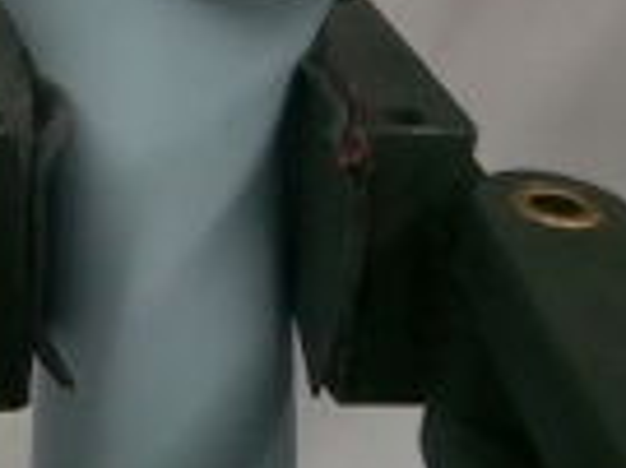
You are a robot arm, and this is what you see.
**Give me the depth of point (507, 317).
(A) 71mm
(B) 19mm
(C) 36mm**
(A) 71mm

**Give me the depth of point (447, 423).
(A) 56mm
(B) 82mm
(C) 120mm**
(B) 82mm

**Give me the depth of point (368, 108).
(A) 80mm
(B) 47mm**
(A) 80mm

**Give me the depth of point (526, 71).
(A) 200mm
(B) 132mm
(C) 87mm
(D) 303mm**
(A) 200mm

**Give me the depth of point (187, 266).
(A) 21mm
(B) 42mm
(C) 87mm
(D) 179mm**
(C) 87mm

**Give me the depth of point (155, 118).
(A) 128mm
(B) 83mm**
(B) 83mm

